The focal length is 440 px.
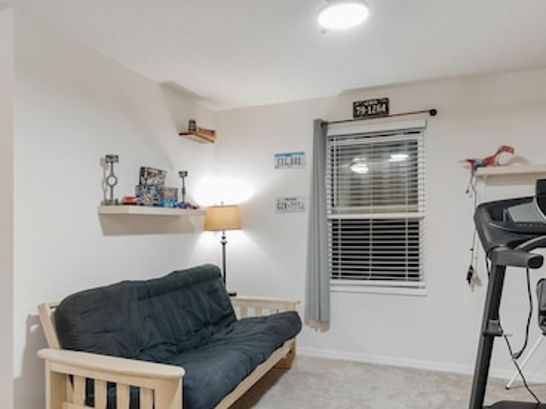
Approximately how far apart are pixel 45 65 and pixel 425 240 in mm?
3180

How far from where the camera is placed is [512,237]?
8.53 ft

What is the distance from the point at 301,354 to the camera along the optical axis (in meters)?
4.11

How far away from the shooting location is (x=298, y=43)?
9.62 feet

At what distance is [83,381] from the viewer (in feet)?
6.71

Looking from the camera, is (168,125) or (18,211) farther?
(168,125)

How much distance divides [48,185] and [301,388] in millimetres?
2264

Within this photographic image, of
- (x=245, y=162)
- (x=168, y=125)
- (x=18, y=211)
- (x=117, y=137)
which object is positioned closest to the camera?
(x=18, y=211)

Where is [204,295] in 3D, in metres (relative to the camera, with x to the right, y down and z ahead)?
(-0.54, 0.70, 3.34)

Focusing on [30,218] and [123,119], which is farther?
[123,119]

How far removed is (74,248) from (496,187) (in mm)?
3184

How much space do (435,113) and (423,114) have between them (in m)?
0.09

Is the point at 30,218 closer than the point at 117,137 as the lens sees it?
Yes

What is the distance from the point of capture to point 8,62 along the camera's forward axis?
2231 millimetres

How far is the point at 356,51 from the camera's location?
3133 millimetres

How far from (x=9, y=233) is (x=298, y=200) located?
2.63 meters

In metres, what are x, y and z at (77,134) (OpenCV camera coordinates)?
(-1.24, -0.45, 2.68)

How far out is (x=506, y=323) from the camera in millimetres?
3687

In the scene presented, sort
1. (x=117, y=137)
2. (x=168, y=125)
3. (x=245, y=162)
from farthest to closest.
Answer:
(x=245, y=162), (x=168, y=125), (x=117, y=137)

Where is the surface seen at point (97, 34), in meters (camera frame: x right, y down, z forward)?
(-1.08, -1.04, 2.62)

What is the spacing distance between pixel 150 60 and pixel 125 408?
7.48 ft

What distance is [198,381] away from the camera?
6.68 ft

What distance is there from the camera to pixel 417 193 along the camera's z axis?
13.0 ft
